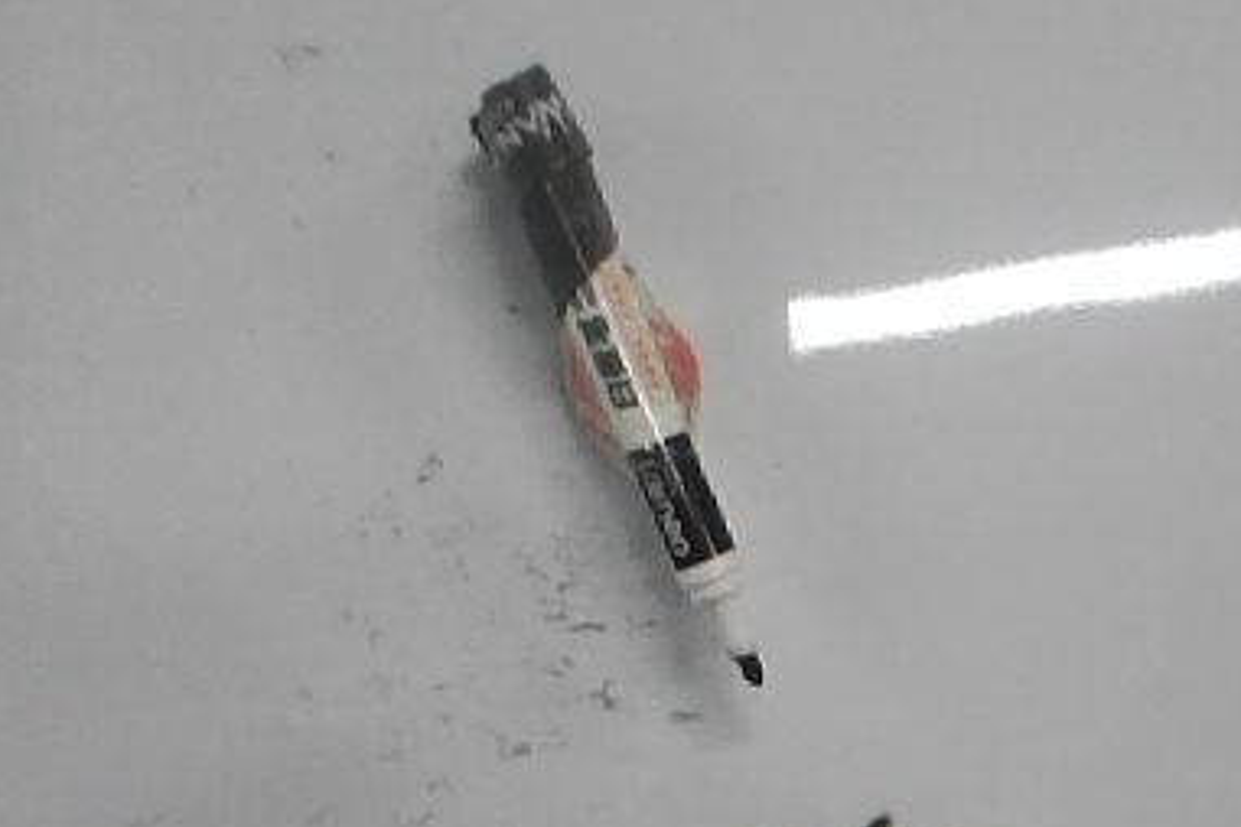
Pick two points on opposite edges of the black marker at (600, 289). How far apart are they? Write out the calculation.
True size ~ 13.6 cm
Edges: (521, 74), (743, 676)
Size in the image = sqrt((743 - 521)**2 + (676 - 74)**2) = 642 px
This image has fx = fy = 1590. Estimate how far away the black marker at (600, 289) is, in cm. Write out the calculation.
Depth = focal length * true size / size in the image = 1590 * 13.6 / 642 = 33.7 cm
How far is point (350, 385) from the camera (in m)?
0.362
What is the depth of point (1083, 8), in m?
0.368
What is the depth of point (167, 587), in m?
0.364
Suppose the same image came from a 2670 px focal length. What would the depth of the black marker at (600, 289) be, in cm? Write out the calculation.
Depth = focal length * true size / size in the image = 2670 * 13.6 / 642 = 56.6 cm
